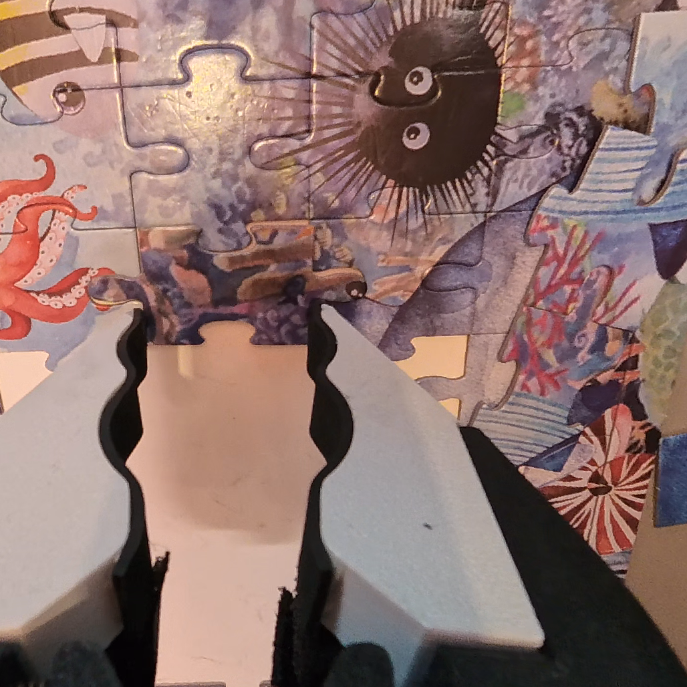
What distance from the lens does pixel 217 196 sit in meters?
0.142

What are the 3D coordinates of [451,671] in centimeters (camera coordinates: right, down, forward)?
(1.1, 3.6, 6.1)

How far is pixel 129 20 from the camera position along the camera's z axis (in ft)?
0.413

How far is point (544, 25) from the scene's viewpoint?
148 millimetres

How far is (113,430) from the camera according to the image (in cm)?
8.9

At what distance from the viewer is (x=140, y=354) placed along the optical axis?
118 mm

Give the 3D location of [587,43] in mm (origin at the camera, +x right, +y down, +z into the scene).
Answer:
(55, -72, 151)

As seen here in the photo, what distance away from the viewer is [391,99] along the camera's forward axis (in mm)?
145

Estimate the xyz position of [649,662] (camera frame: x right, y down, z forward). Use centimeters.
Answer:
(3.2, 3.5, 6.6)

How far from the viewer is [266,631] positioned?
0.188 metres

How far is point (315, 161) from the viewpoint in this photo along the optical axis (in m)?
0.145

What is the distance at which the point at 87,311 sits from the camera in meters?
0.143
